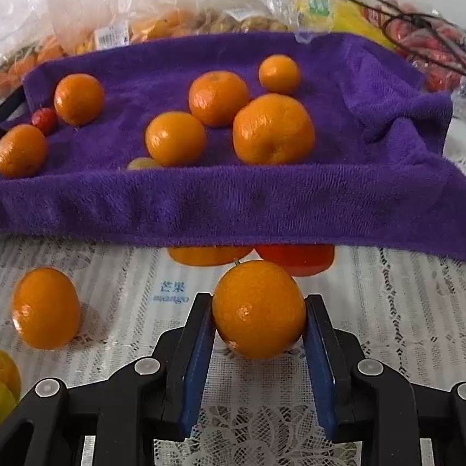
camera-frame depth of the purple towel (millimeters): 145
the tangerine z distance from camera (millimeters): 101
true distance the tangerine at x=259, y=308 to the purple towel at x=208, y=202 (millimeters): 61
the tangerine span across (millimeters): 30
